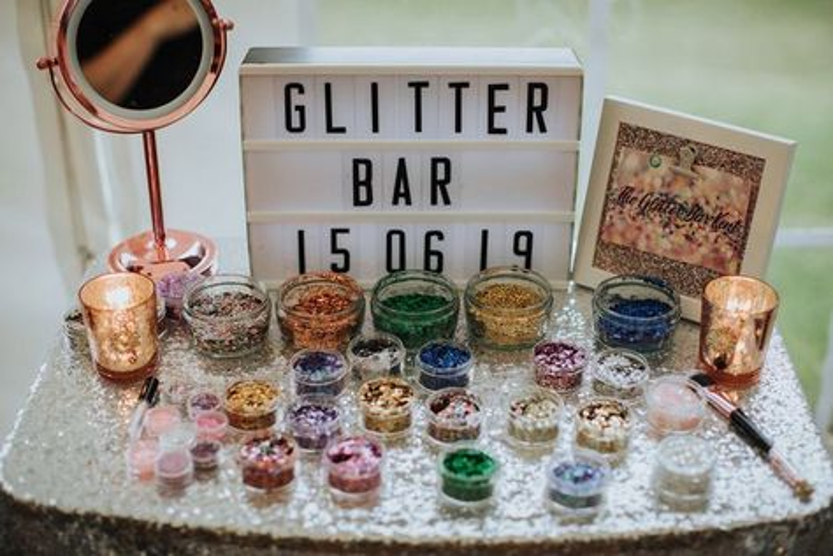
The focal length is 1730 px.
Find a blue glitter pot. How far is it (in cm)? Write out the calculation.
Position in the image: (635, 314)
Endpoints: (593, 303), (675, 324)
Apparent size = sqrt((675 - 593)^2 + (324 - 303)^2) = 85 px
Physical size: about 7.1 cm
Distance from the camera = focal length * physical size / apparent size = 1730 * 7.1 / 85 = 144.5 cm
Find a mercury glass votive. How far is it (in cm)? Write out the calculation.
Position in the image: (737, 329)
Endpoints: (728, 386), (742, 277)
Apparent size = sqrt((742 - 728)^2 + (386 - 277)^2) = 110 px
Physical size: about 8.8 cm
Distance from the camera = focal length * physical size / apparent size = 1730 * 8.8 / 110 = 138.4 cm
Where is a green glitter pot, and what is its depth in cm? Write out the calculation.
Position in the image: (415, 307)
Endpoints: (371, 301), (457, 312)
Apparent size = sqrt((457 - 371)^2 + (312 - 301)^2) = 87 px
Physical size: about 7.2 cm
Distance from the camera = focal length * physical size / apparent size = 1730 * 7.2 / 87 = 143.2 cm
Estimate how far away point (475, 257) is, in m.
1.50
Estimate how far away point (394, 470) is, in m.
1.30
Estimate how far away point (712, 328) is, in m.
1.39
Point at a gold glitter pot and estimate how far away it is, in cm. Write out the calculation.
Position in the image: (507, 308)
Endpoints: (466, 321), (550, 294)
Apparent size = sqrt((550 - 466)^2 + (321 - 294)^2) = 88 px
Physical size: about 7.3 cm
Distance from the camera = focal length * physical size / apparent size = 1730 * 7.3 / 88 = 143.5 cm
